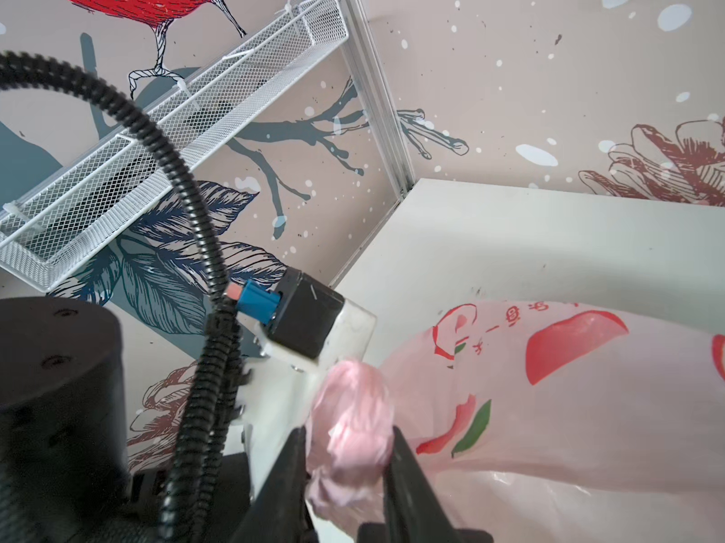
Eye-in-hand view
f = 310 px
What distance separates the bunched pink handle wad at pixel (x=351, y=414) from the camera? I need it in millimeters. 87 mm
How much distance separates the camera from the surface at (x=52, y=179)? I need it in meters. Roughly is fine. 0.31 m
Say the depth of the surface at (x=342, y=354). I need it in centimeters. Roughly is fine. 14 cm
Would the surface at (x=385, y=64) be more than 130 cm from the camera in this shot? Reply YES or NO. NO
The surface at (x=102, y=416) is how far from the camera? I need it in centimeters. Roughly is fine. 9 cm
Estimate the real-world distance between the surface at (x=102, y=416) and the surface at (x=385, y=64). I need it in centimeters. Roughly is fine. 63 cm
